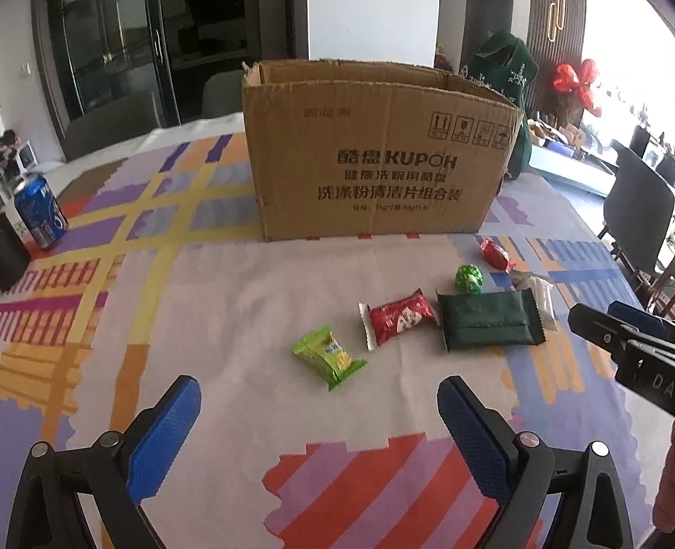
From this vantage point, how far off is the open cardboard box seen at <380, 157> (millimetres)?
About 219 mm
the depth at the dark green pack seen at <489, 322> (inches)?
About 8.0 in
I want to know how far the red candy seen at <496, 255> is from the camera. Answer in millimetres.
About 260 mm
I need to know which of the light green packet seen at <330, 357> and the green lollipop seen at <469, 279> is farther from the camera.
The green lollipop
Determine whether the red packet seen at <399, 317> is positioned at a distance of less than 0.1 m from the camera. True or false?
False
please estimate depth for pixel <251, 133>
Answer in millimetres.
About 189 mm
